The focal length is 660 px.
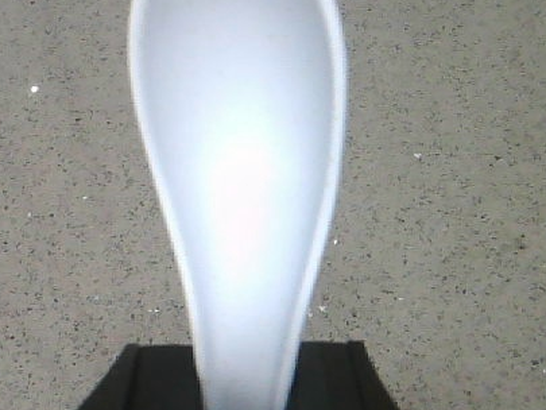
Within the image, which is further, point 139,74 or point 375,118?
point 375,118

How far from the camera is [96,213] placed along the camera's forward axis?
1.371 feet

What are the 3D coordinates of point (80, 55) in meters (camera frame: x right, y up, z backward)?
(-0.146, 0.112, -0.501)

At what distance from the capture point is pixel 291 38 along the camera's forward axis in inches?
4.40

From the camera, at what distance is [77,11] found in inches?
20.84

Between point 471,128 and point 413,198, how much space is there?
2.80 inches

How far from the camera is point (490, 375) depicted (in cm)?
35.5

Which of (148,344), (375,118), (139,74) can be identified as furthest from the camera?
(375,118)

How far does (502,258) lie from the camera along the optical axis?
0.39 meters

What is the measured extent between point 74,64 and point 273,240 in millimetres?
424

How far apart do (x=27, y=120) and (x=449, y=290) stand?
0.30 meters

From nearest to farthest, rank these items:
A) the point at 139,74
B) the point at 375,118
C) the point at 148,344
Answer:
the point at 139,74 < the point at 148,344 < the point at 375,118

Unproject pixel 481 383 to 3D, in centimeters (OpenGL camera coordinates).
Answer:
(10.9, -9.4, -35.3)

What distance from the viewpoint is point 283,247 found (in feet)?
0.38

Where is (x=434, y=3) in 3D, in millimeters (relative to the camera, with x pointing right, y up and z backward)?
(123, 154, -524)

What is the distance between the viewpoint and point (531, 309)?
37.6cm

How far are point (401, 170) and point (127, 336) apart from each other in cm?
20.0

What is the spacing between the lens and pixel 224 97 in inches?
4.68

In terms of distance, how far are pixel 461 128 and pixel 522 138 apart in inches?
1.50

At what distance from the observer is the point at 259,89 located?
0.12 m

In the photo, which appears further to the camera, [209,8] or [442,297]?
[442,297]

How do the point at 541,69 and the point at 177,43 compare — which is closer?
the point at 177,43

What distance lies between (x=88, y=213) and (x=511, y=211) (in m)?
0.26
